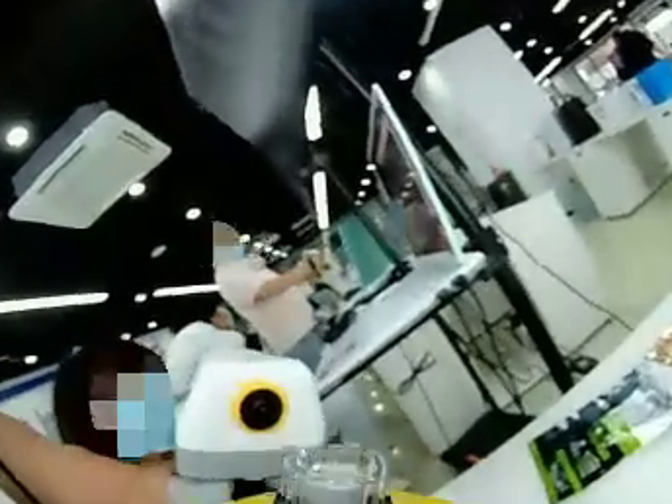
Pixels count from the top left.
What's the additional depth of point <145, 315> compared with point <590, 362>? Reply in plain English.
Along the depth axis, point <145, 315> lies beyond point <590, 362> by 297 cm.

Can you tell me which is farther away, point <167, 149> or point <553, 141>? Reply in plain English.
Of point <167, 149> and point <553, 141>, the more distant from the viewpoint is point <553, 141>.

Can you estimate how far point <51, 69> is from point <145, 315>? Reply in plain English.
The actual distance between point <145, 315> and point <51, 69> is close to 343 cm.

checking depth order, point <198, 462> or point <294, 284> nearer the camera? Reply in plain English.
From the camera's viewpoint, the closer of point <198, 462> and point <294, 284> is point <198, 462>.

Say whether point <51, 69> is located less than 300 cm from the camera that shot this.
yes

what is distance between point <167, 149> and point <198, 462>
Reply in plain English.
Measured in 3D, the distance from point <167, 149> to point <198, 462> is 298 cm.

Calculate the distance from point <553, 141> to point <294, 284>. Reply in plain English.
The distance of point <553, 141> from point <294, 284> is about 302 cm.

